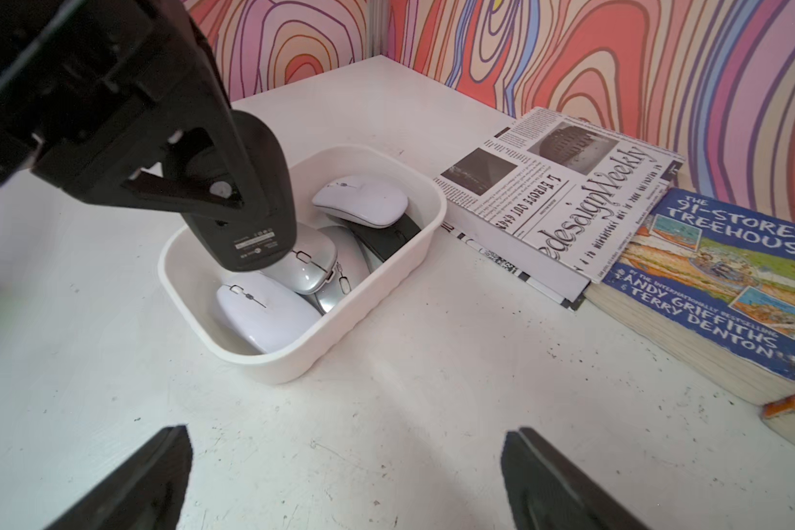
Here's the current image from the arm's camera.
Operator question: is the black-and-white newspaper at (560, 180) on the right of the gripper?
Yes
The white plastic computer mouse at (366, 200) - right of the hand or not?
Yes
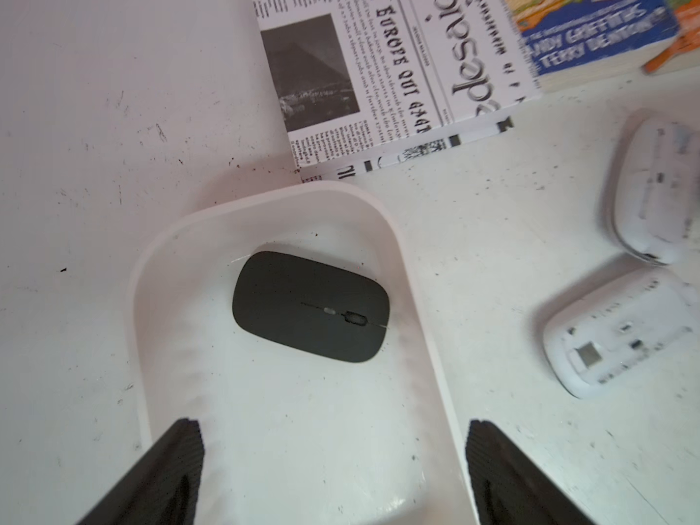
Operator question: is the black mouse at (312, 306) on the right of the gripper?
No
